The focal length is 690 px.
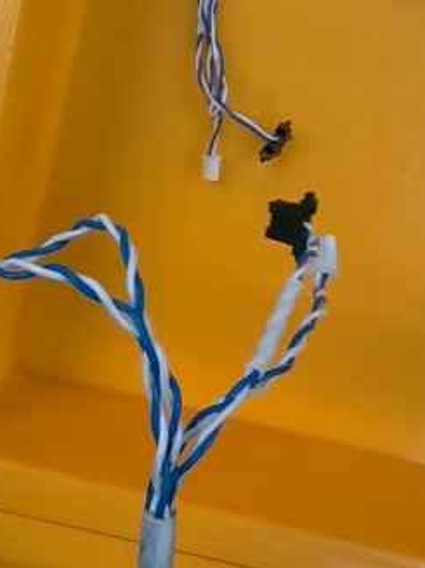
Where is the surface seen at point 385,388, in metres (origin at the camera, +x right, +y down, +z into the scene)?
(0.064, 0.039, 0.259)

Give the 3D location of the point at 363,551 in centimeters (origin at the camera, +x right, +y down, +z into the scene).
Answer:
(4.4, 7.8, 20.0)

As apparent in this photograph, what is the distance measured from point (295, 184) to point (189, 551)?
0.415 ft

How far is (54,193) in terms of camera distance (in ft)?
0.785

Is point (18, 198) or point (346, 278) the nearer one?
point (18, 198)

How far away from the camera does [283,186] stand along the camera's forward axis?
0.798 ft

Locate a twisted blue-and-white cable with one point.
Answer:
(167,419)

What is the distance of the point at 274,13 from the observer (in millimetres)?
232

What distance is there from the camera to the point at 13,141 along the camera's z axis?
0.189 metres

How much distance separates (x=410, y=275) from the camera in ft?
0.826

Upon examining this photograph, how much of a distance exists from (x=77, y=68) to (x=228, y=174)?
0.063 m

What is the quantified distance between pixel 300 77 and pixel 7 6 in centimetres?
10.6

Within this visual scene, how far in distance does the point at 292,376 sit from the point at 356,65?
0.364 ft

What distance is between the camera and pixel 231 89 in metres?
0.236

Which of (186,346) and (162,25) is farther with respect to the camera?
(186,346)

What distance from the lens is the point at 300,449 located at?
25.0cm

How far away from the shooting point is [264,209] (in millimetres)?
245
